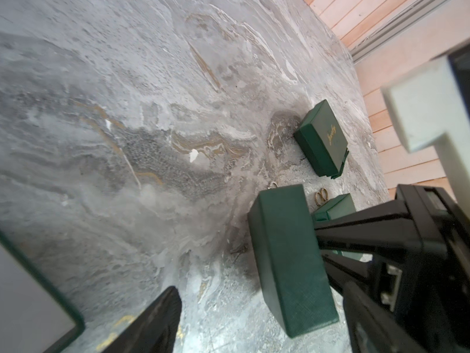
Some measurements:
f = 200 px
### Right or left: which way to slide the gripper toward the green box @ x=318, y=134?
Measured against the claw, the green box @ x=318, y=134 lies right.

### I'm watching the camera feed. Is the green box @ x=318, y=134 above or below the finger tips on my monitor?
In the shot, the green box @ x=318, y=134 is above the finger tips.

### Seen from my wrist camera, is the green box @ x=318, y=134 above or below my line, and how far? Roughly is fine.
The vertical component of the green box @ x=318, y=134's offset from the gripper axis, in the wrist image, is 0.02 m up.

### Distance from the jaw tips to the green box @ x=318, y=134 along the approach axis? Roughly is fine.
Measured along the approach axis, the fingertips are short of the green box @ x=318, y=134 by 0.21 m.

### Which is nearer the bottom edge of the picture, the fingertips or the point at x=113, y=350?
The point at x=113, y=350 is nearer the bottom of the picture than the fingertips.

